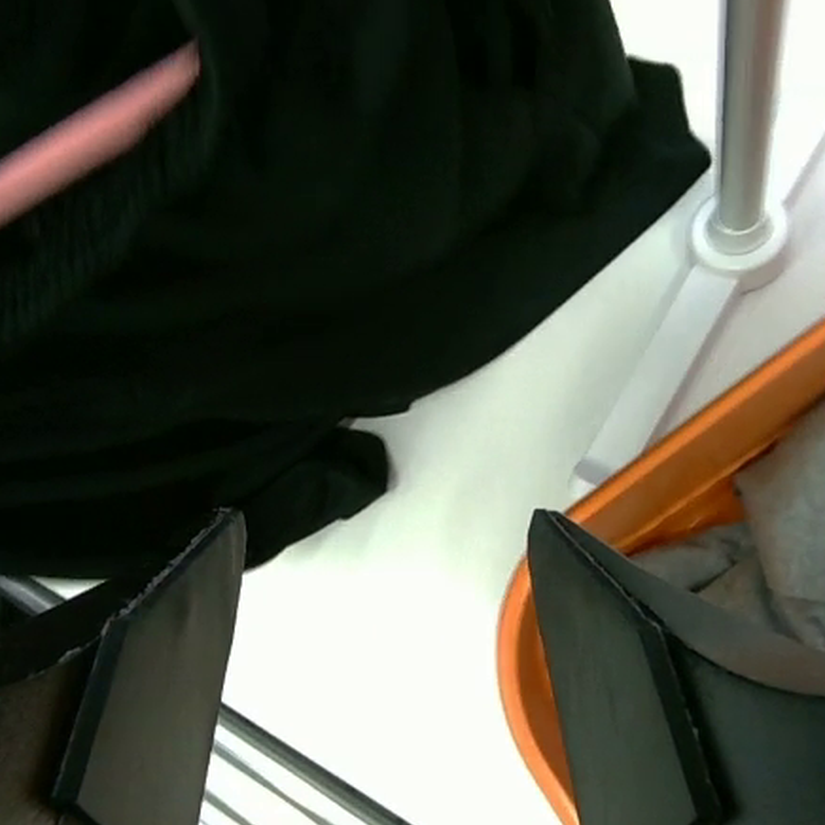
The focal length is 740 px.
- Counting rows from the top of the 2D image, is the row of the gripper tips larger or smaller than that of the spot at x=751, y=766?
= smaller
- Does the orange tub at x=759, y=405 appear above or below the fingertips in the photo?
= above
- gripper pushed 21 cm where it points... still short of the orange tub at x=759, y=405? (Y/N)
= N
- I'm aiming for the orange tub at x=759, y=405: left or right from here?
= right
